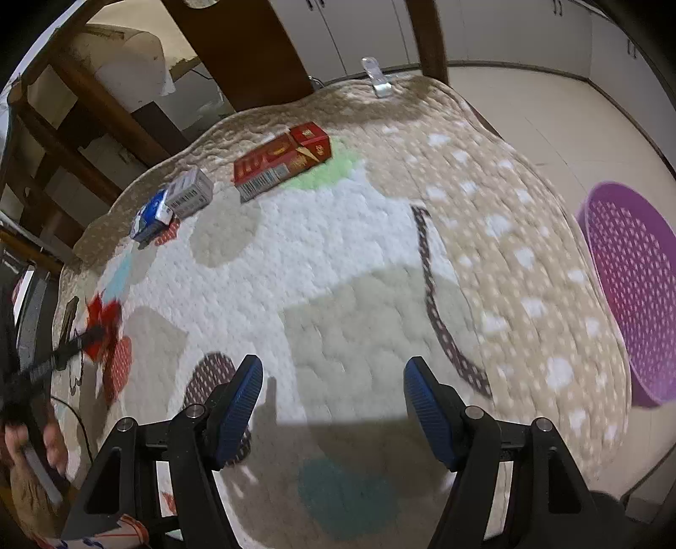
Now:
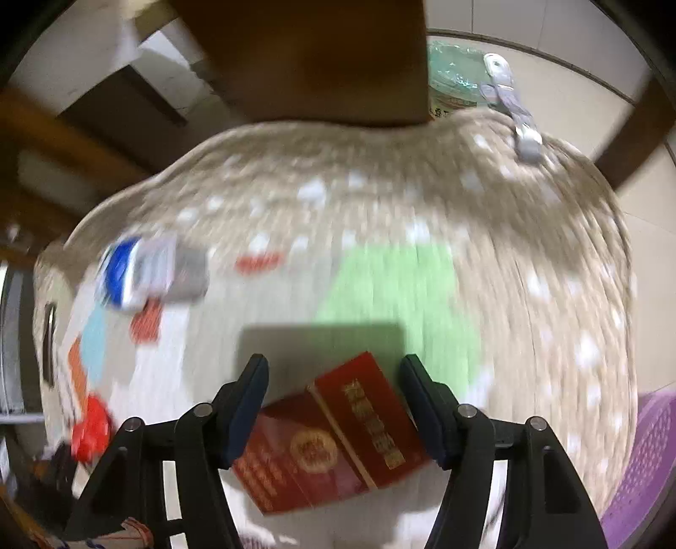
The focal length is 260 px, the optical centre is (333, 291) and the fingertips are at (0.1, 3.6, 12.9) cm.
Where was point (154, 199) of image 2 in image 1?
[182, 163]
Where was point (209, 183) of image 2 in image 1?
[215, 150]
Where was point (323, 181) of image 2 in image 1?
[273, 133]
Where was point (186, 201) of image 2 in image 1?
[202, 161]
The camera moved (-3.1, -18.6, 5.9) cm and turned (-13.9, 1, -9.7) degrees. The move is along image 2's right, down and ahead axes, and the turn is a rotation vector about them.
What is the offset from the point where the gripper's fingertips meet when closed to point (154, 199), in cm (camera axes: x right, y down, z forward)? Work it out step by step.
Same point in image 1: (182, 163)
Lens distortion: too large to triangulate
Estimated depth: about 15.4 cm
Right of the camera: about -13.6 cm
Down from the camera: about -7.0 cm
From the fingertips = (right, down, depth) - fingertips = (-13.6, -7.0, 15.4) - (0.1, 3.6, 12.9) = (-13.7, -10.6, 2.5) cm
Would closing now pinch that exact spot? no
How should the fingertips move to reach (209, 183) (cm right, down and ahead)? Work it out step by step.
Same point in image 1: (215, 150)
Lens distortion: too large to triangulate
Estimated depth: about 15.2 cm
Right of the camera: about -8.4 cm
Down from the camera: about -7.3 cm
From the fingertips = (right, down, depth) - fingertips = (-8.4, -7.3, 15.2) - (0.1, 3.6, 12.9) = (-8.5, -10.9, 2.3) cm
Would closing now pinch that exact spot? no
